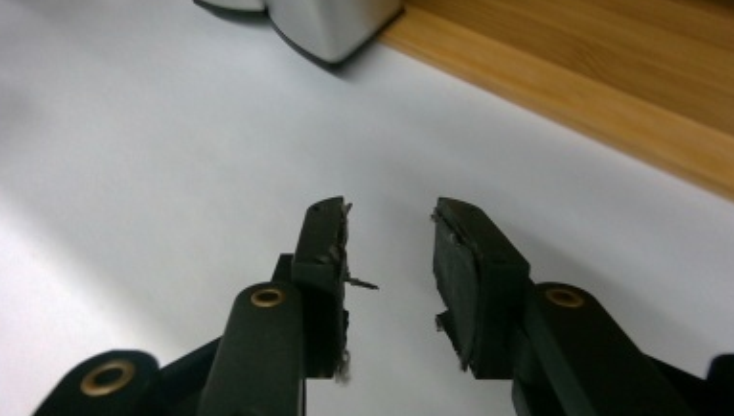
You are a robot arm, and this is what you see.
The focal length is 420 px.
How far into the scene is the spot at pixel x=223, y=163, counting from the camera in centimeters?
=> 19.9 cm
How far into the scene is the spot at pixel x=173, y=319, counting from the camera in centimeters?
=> 17.8 cm
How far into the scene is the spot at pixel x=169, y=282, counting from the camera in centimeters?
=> 18.3 cm
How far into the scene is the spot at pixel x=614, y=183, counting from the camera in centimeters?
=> 17.4 cm
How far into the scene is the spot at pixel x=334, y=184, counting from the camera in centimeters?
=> 18.9 cm
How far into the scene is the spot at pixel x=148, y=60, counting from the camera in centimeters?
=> 22.6 cm
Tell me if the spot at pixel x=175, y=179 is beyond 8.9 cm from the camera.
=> yes
